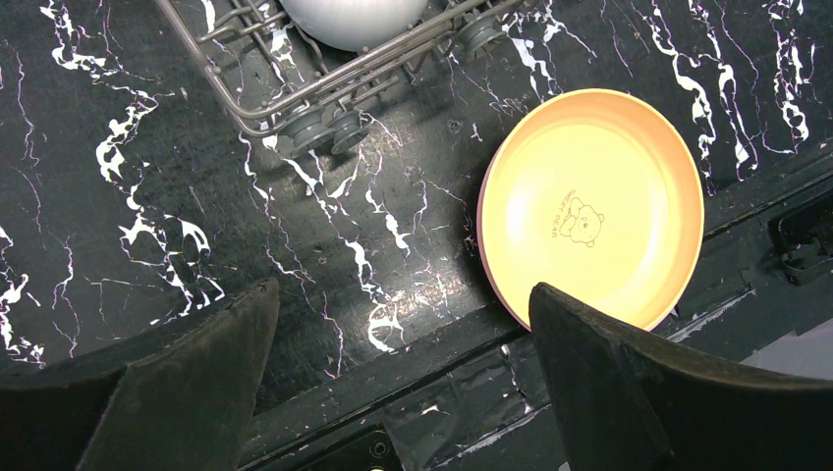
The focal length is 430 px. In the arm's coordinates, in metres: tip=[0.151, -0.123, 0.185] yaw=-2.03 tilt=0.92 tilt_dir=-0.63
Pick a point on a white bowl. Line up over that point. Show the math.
White bowl: at (351, 25)
Where the gripper would land: (353, 269)
Gap right in the image ≈ -0.008 m
Gap up in the image ≈ 0.163 m
Image right, in the arm's axes = (cos(yaw), sin(yaw)) = (cos(-2.03), sin(-2.03)) = (-0.443, -0.896)
Image up, in the arm's axes = (-sin(yaw), cos(yaw)) = (0.896, -0.443)
Move = gap right × image right + gap up × image up = -0.008 × (-0.443, -0.896) + 0.163 × (0.896, -0.443) = (0.150, -0.065) m
Target = tip + move = (0.151, -0.123) + (0.150, -0.065) = (0.301, -0.188) m
Distance to move = √(0.150² + (-0.065)²) = 0.163 m
Lined up before moving (within 0.02 m)? 0.163 ≥ 0.02, so no
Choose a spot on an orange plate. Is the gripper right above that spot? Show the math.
Orange plate: at (591, 205)
Where the gripper would land: (353, 269)
Gap right in the image ≈ 0.193 m
Gap up in the image ≈ 0.053 m
Image right, in the arm's axes = (cos(yaw), sin(yaw)) = (cos(-2.03), sin(-2.03)) = (-0.443, -0.896)
Image up, in the arm's axes = (-sin(yaw), cos(yaw)) = (0.896, -0.443)
Move = gap right × image right + gap up × image up = 0.193 × (-0.443, -0.896) + 0.053 × (0.896, -0.443) = (-0.038, -0.196) m
Target = tip + move = (0.151, -0.123) + (-0.038, -0.196) = (0.113, -0.319) m
Distance to move = √((-0.038)² + (-0.196)²) = 0.200 m
Lined up (within 0.02 m)? 0.200 ≥ 0.02, so no
